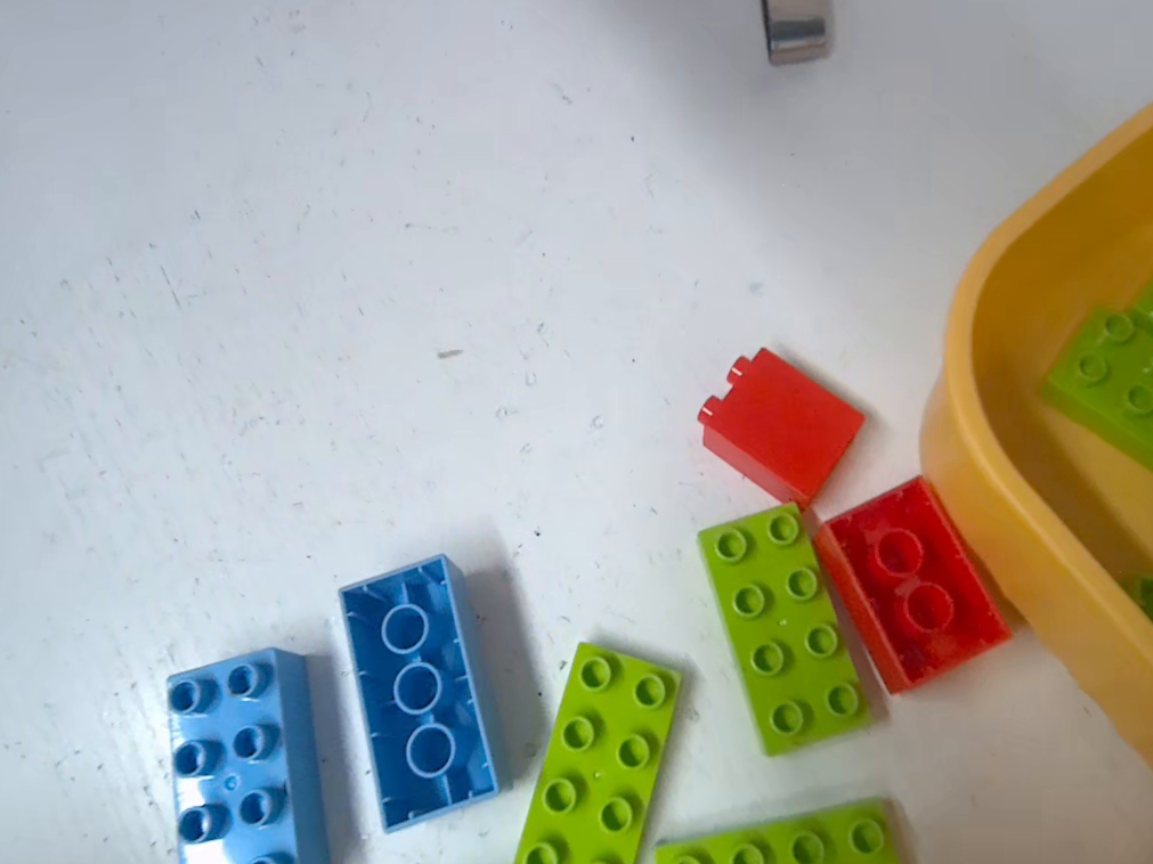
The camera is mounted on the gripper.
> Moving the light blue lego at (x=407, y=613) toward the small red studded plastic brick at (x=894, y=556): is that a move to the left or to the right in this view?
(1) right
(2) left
(1)
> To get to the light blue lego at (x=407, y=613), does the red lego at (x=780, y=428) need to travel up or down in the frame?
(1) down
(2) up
(1)
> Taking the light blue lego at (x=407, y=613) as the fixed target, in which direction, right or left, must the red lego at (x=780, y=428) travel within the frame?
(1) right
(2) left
(2)
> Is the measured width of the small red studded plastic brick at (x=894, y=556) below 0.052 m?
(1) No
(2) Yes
(2)
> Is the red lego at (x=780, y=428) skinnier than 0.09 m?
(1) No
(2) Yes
(2)
